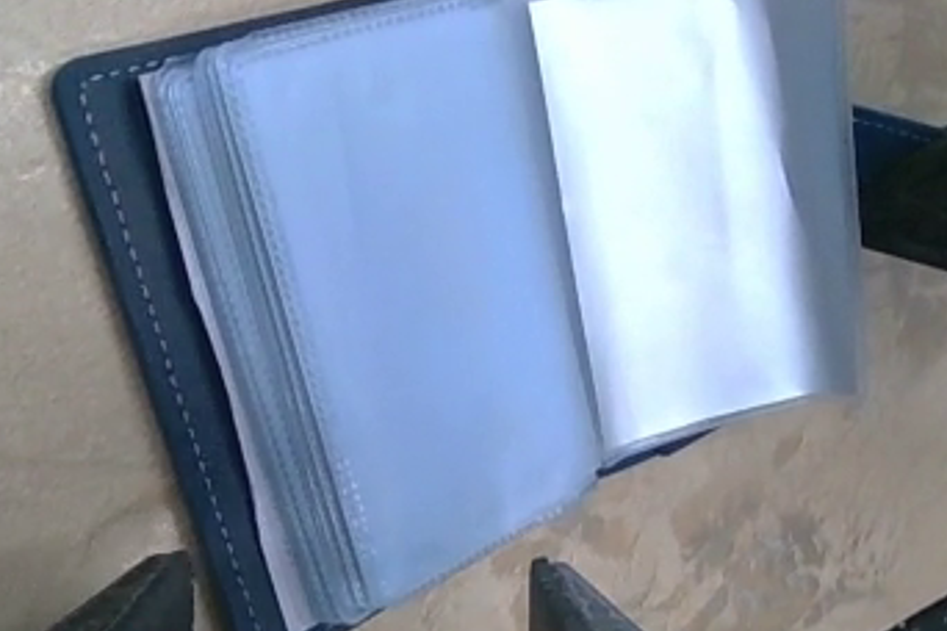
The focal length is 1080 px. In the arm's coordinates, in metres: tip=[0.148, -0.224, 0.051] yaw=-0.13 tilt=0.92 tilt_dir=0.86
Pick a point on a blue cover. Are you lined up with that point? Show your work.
Blue cover: pixel (101, 106)
Going straight down, the gripper lands at: (241, 534)
Offset right in the image ≈ -0.022 m
Offset up in the image ≈ 0.066 m
Image right, in the arm's axes = (cos(yaw), sin(yaw)) = (cos(-0.13), sin(-0.13)) = (0.992, -0.130)
Image up, in the arm's axes = (-sin(yaw), cos(yaw)) = (0.130, 0.992)
Move = offset right × image right + offset up × image up = -0.022 × (0.992, -0.130) + 0.066 × (0.130, 0.992) = (-0.013, 0.068) m
Goal = tip + move = (0.148, -0.224) + (-0.013, 0.068) = (0.135, -0.156) m
Distance to move = √((-0.013)² + 0.068²) = 0.069 m
Lined up (within 0.02 m)? 0.069 ≥ 0.02, so no
